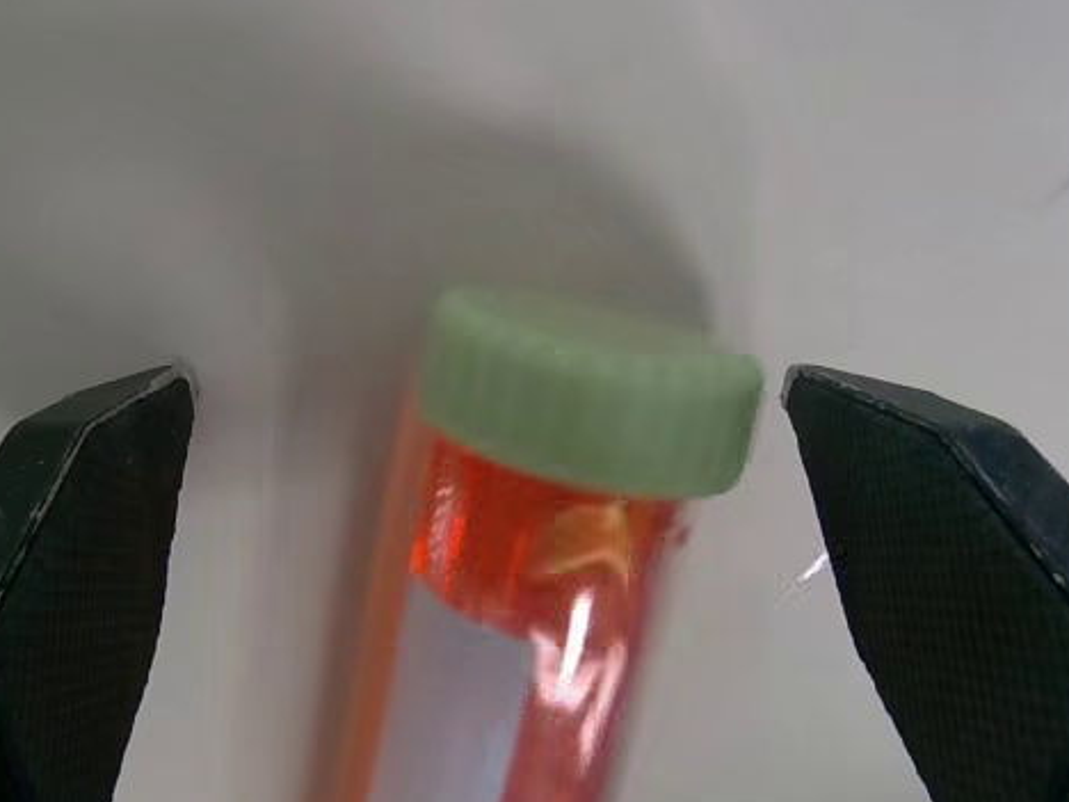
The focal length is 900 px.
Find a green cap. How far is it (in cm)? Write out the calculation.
Pixel: (583, 396)
Opposite edges: (424, 357), (751, 435)
Apparent span = √((751 - 424)² + (435 - 357)²) = 336 px
True span ≈ 3.4 cm
Depth = focal length × true span / apparent span = 900 × 3.4 / 336 = 9.1 cm
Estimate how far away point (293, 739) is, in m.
0.108
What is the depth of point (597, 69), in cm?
9.9
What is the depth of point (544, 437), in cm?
8.4
